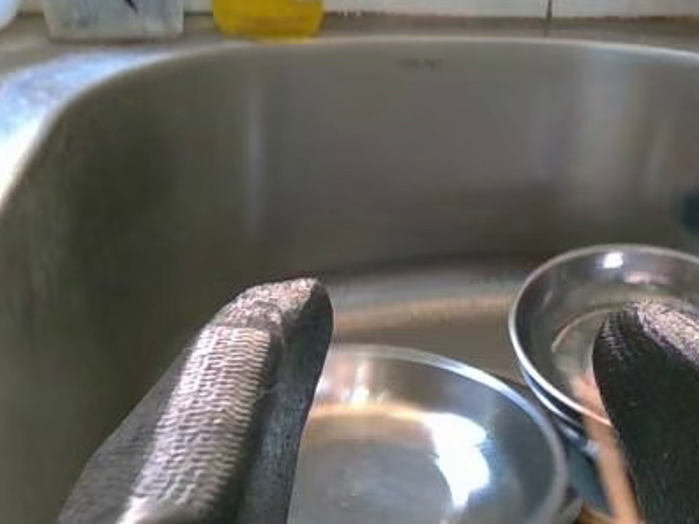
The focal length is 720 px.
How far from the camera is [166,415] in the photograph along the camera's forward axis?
67 mm

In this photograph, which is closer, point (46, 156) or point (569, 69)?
point (46, 156)

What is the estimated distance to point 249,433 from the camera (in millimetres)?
66

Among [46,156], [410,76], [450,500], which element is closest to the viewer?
[46,156]

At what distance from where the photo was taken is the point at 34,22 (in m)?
0.429

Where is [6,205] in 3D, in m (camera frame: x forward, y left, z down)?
(0.233, 0.107, -0.018)

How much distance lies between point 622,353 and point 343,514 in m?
0.294

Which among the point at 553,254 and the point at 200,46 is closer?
the point at 200,46

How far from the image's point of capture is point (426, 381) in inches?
17.46

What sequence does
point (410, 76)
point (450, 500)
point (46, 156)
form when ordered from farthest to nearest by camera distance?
1. point (410, 76)
2. point (450, 500)
3. point (46, 156)

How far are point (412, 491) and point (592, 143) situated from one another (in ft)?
0.920

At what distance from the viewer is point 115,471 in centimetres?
6.3

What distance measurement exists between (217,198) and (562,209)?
25.6 cm

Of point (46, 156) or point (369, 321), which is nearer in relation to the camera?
point (46, 156)

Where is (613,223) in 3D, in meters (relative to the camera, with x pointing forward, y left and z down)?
(0.520, -0.198, -0.029)

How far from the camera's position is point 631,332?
0.094m

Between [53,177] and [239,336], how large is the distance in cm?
24.0

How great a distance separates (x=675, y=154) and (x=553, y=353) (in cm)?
18.3

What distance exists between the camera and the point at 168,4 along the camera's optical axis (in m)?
0.419

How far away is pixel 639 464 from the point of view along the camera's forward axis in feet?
0.289

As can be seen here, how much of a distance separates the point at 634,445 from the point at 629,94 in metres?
0.455

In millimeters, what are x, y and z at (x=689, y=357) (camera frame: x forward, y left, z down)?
(78, -39, 11)

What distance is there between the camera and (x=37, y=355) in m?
0.235
